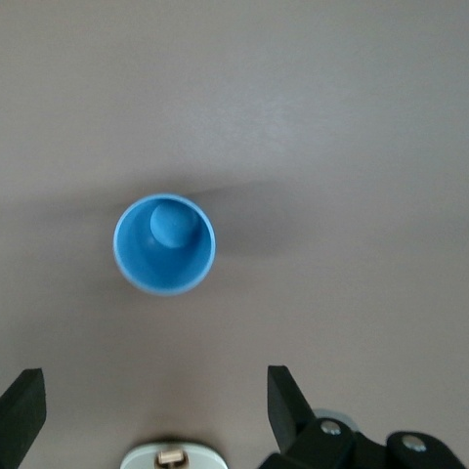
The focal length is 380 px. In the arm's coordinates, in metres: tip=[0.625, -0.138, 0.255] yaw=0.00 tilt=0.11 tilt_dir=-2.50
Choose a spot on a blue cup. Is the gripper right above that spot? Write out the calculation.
Blue cup: at (164, 239)
Where the gripper would land: (187, 256)
Error right in the picture ≈ -0.028 m
Error up in the picture ≈ 0.009 m
Picture right, in the arm's axes = (cos(yaw), sin(yaw)) = (cos(0.00), sin(0.00)) = (1.000, 0.000)
Picture up, in the arm's axes = (-sin(yaw), cos(yaw)) = (0.000, 1.000)
Move = error right × picture right + error up × picture up = -0.028 × (1.000, 0.000) + 0.009 × (0.000, 1.000) = (-0.028, 0.009) m
Goal = tip + move = (0.625, -0.138) + (-0.028, 0.009) = (0.597, -0.129) m
Length of the move = √((-0.028)² + 0.009²) = 0.029 m
Lined up (within 0.02 m)? 0.029 ≥ 0.02, so no
